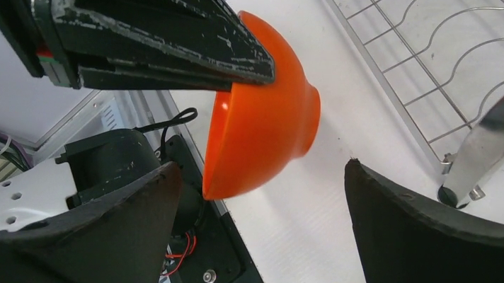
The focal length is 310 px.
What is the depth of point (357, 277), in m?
0.27
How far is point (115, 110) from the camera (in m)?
0.50
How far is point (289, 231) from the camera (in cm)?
30.8
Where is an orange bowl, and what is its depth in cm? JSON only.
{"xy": [265, 118], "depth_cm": 14.0}
